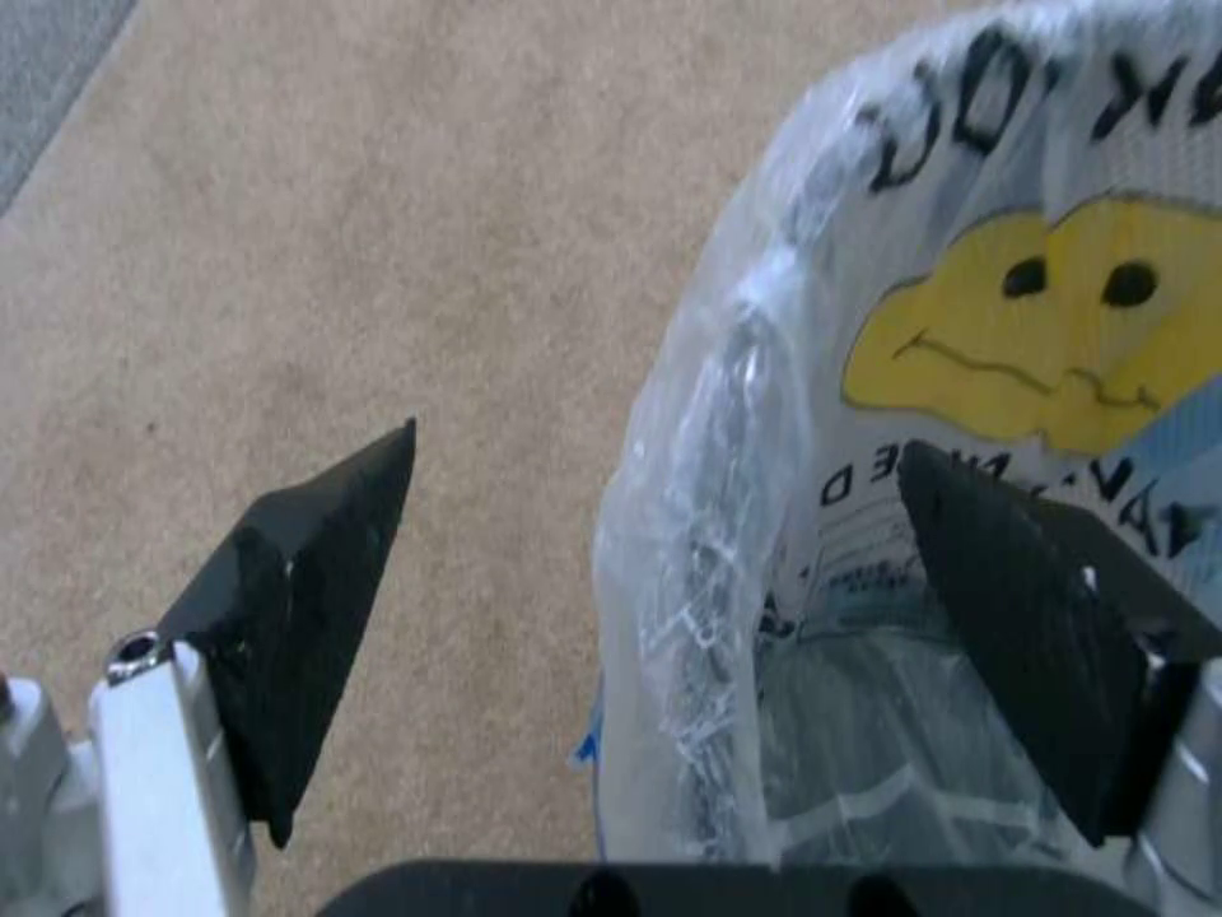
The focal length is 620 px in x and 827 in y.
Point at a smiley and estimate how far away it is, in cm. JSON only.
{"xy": [1063, 333], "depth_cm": 18.6}
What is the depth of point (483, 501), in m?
0.39
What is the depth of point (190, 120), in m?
0.50
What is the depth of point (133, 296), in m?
0.45
